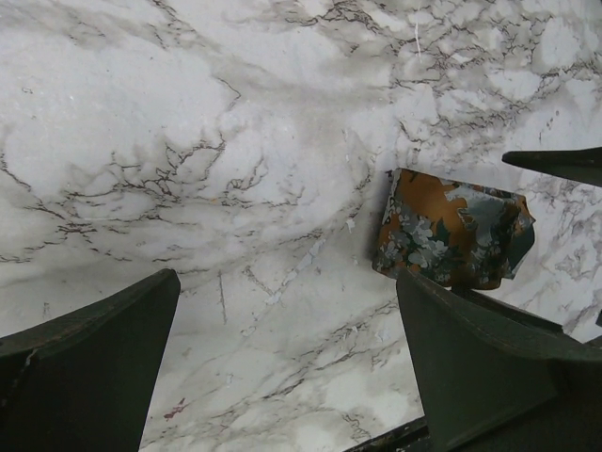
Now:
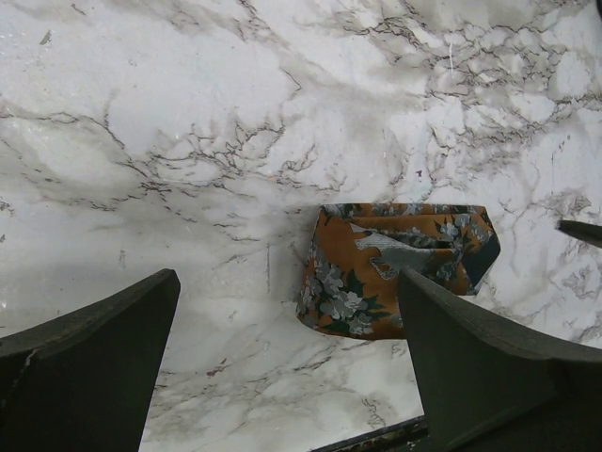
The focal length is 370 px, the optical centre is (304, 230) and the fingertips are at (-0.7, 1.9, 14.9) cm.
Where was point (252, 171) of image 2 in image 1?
[191, 196]
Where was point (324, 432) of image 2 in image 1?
out of view
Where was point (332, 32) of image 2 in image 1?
[272, 26]
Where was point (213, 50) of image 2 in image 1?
[128, 64]
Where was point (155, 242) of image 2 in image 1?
[85, 289]
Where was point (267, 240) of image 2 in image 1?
[218, 269]
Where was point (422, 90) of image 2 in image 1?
[386, 81]
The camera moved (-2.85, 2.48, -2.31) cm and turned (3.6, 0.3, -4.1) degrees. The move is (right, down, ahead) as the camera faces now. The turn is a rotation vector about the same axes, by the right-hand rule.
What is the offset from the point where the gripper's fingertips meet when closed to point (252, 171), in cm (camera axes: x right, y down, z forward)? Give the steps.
In image 1: (191, 196)
Lens distortion: small
Corrected for the turn = (191, 196) rotated by (-3.6, -0.3, 4.1) degrees = (191, 211)
Disparity in x = 191 - 252 = -61 px
Pixels from centre = 191 - 304 = -113 px
Depth = (focal length * move right - pixels from centre * move ahead) / disparity = (370 * (-2.85) - (-113) * (-2.31)) / (-61) = (-1054.5 - 261.03) / (-61) = -1315.53 / (-61) = 21.6 cm
Right of the camera = (x - centre x) * depth / focal length = (252 - 304) * 21.6 / 370 = -3.0 cm
Down from the camera = (y - centre y) * depth / focal length = (171 - 230) * 21.6 / 370 = -3.4 cm
Offset = (right, down, depth) - fingertips = (-3.0, -3.4, 21.6) - (-0.7, 1.9, 14.9) = (-2.3, -5.3, 6.7) cm
Would closing now pinch that exact spot? no
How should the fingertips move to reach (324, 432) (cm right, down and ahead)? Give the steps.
In image 1: out of view, so can't triangulate
Depth: about 27.4 cm
Right of the camera: about 1.6 cm
Down from the camera: about 15.1 cm
Offset = (right, down, depth) - fingertips = (1.6, 15.1, 27.4) - (-0.7, 1.9, 14.9) = (2.3, 13.2, 12.5) cm
Would closing now pinch that exact spot? no
